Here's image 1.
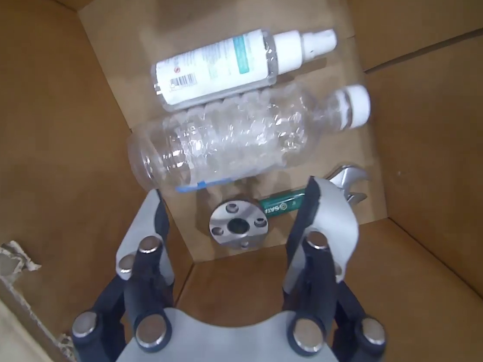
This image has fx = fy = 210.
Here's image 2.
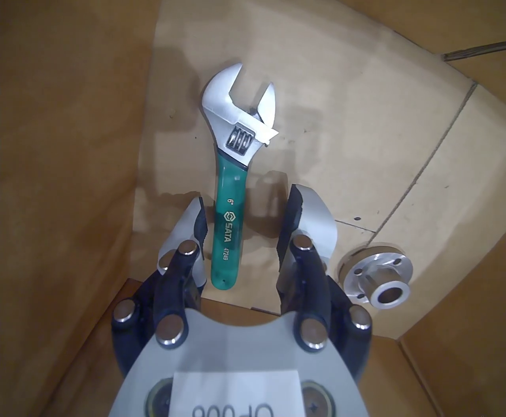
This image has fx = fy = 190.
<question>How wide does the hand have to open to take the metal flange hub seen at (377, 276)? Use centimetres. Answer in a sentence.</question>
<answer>A gripper closing on the metal flange hub seen at (377, 276) needs an opening of about 6.0 cm.</answer>
